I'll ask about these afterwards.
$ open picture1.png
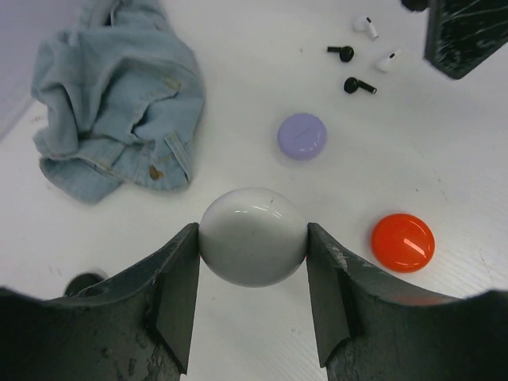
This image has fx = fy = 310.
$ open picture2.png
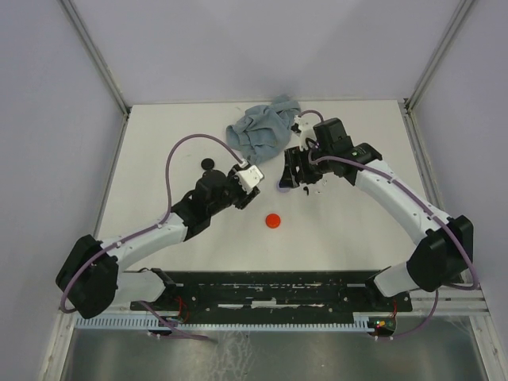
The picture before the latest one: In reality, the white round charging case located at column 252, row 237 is 47 millimetres wide.
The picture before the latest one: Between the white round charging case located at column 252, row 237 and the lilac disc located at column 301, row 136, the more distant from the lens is the lilac disc.
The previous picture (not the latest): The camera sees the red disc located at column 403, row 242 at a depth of 249 millimetres.
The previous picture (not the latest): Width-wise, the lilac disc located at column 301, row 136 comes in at 49 millimetres.
